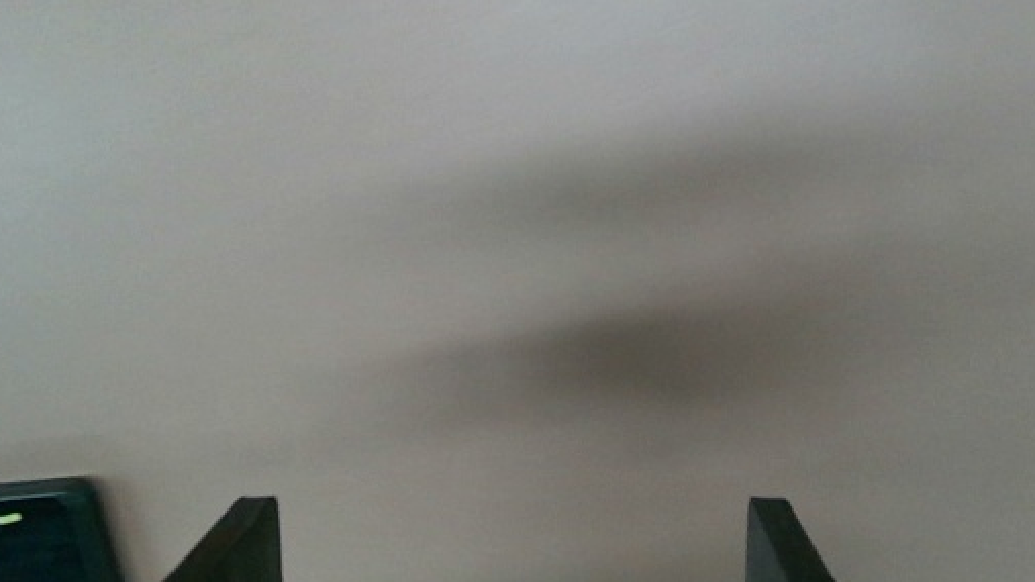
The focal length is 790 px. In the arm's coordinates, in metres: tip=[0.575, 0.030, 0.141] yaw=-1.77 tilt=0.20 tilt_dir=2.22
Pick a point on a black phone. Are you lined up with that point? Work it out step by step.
Black phone: pixel (31, 562)
Spot straight below the gripper: (589, 282)
Gap right in the image: about -0.258 m
Gap up in the image: about -0.137 m
Image right, in the arm's axes = (cos(yaw), sin(yaw)) = (cos(-1.77), sin(-1.77)) = (-0.198, -0.980)
Image up, in the arm's axes = (-sin(yaw), cos(yaw)) = (0.980, -0.198)
Move = gap right * image right + gap up * image up = -0.258 * (-0.198, -0.980) + (-0.137) * (0.980, -0.198) = (-0.083, 0.280) m
Goal = tip + move = (0.575, 0.030) + (-0.083, 0.280) = (0.492, 0.310) m
Distance to move = sqrt((-0.083)^2 + 0.280^2) = 0.292 m
Lined up (within 0.02 m)? 0.292 >= 0.02, so no
